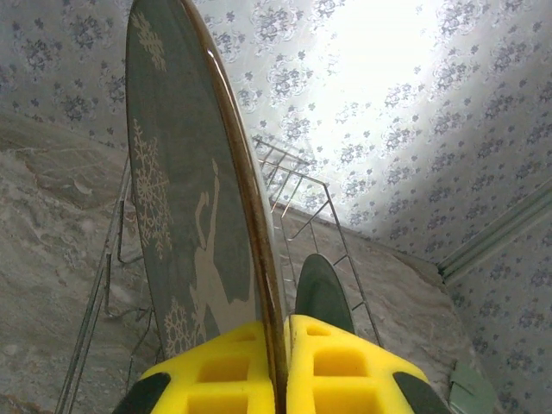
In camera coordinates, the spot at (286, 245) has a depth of 0.610 m.
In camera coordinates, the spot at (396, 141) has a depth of 0.620 m.
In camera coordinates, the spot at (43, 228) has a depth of 0.423 m.
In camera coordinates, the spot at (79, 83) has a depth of 0.523 m.
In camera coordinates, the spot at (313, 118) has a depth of 0.583 m.
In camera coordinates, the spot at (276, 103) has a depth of 0.562 m.
